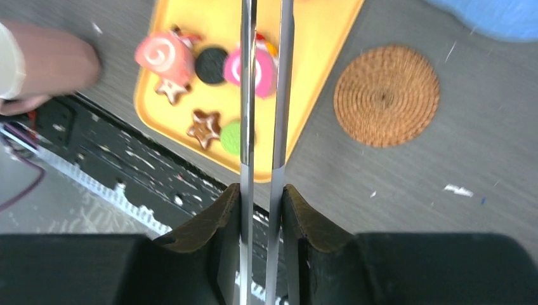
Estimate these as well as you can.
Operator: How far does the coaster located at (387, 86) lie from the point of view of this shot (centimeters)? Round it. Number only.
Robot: 29
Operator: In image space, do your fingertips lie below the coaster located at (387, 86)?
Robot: yes
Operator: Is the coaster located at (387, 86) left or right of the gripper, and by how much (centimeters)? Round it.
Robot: 13 to the right
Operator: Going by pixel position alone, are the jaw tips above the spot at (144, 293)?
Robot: yes
